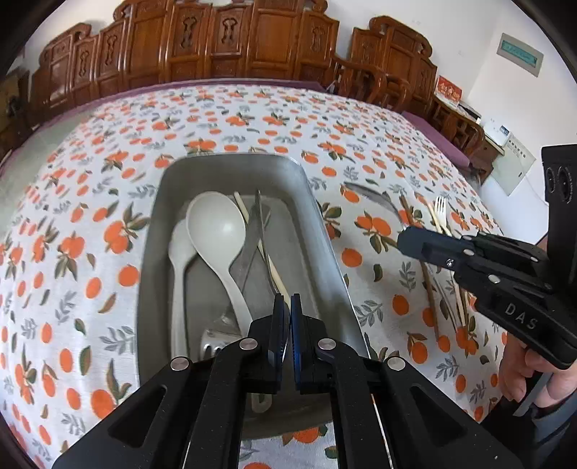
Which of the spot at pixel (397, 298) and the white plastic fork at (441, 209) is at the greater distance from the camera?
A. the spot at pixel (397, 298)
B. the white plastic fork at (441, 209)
B
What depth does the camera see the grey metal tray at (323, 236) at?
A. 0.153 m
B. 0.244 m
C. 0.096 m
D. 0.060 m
A
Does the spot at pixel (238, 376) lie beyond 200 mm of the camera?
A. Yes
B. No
B
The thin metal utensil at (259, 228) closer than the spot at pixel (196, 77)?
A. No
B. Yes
B
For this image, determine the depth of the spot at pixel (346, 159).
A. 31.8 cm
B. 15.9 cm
A
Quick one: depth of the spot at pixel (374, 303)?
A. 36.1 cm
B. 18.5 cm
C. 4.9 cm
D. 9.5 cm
B
